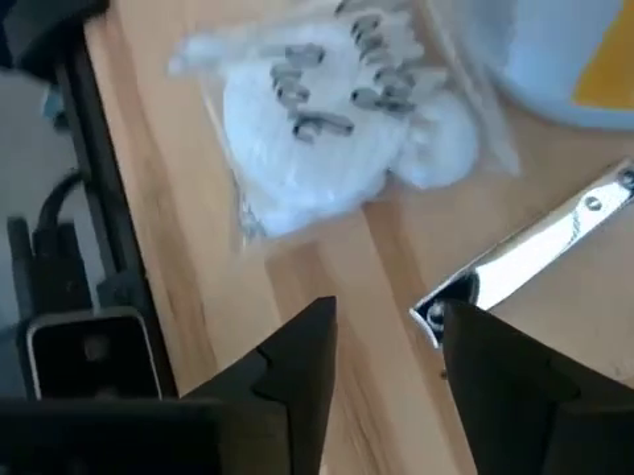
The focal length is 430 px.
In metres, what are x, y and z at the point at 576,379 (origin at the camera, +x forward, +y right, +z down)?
(0.062, 0.039, 0.021)

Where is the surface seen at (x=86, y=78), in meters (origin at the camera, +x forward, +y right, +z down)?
(0.207, -0.107, -0.074)

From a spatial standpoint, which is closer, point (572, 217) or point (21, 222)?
point (572, 217)

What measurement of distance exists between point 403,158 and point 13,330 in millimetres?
132

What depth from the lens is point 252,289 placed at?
16.7cm

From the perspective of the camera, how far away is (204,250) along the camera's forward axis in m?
0.176

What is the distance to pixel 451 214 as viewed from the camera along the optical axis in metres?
0.140

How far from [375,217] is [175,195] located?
3.42 inches

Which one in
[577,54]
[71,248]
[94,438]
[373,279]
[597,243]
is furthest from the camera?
[71,248]

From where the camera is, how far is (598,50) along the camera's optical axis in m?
0.090

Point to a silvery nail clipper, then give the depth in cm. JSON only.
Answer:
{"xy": [536, 248], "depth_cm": 12.8}

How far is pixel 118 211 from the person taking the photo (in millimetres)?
195

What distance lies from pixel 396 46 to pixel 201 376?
140mm

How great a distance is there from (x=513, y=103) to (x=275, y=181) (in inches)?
3.16

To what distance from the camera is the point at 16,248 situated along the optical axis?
16.0 centimetres

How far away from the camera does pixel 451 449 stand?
0.445 feet

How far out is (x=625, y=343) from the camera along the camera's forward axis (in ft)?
0.390

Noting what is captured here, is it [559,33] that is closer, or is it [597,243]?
[559,33]
